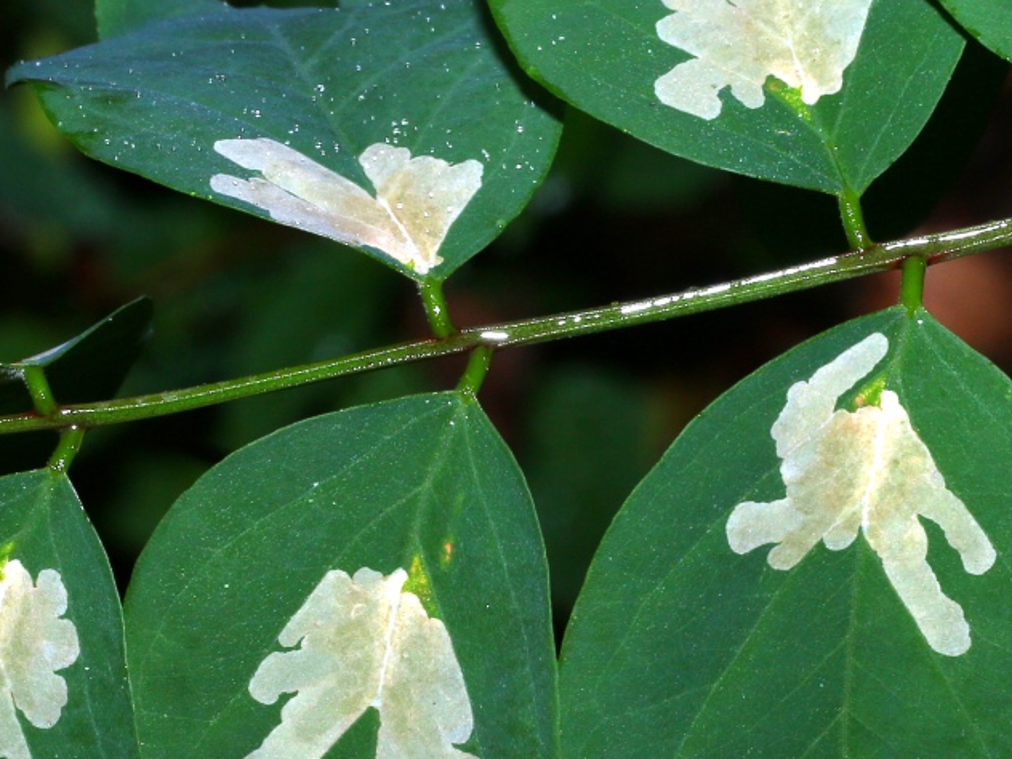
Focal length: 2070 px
Need depth of the green leaf near (313, 103) from the camera. Use cm.
=> 9.9 cm.
